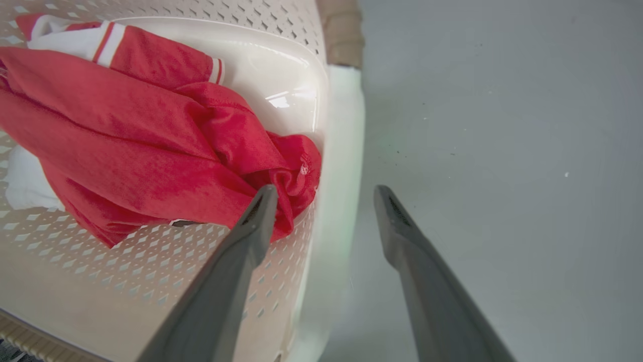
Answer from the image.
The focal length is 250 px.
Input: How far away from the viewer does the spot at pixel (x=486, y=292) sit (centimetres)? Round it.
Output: About 24 cm.
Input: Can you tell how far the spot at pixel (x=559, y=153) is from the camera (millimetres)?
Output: About 201 mm.
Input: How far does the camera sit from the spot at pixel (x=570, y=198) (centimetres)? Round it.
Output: About 21 cm.
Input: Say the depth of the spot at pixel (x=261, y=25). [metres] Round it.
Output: About 0.20 m.
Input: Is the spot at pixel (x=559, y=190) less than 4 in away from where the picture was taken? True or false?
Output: False.
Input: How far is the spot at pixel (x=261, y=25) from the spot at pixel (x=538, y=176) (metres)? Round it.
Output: About 0.26 m.
